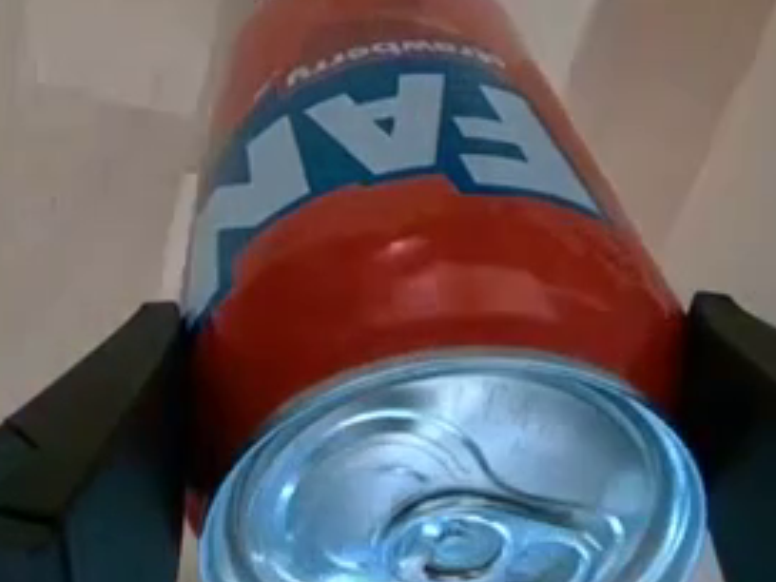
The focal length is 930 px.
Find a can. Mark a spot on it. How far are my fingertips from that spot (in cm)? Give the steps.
Where the fingertips would meet: at (429, 360), depth ≈ 10.9 cm
Can: at (449, 503), depth ≈ 9.2 cm
Ahead = object depth − fingertip depth = 9.2 − 10.9 = -1.7 cm
Right of the fingertips ≈ 0.0 cm
Down from the fingertips ≈ 1.1 cm
Straight-line distance = √(ahead² + right² + down²) = √((-1.7)² + 0.0² + 1.1²) = 2.0 cm
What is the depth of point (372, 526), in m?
0.094
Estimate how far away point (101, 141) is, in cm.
24.1
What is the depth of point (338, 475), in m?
0.091
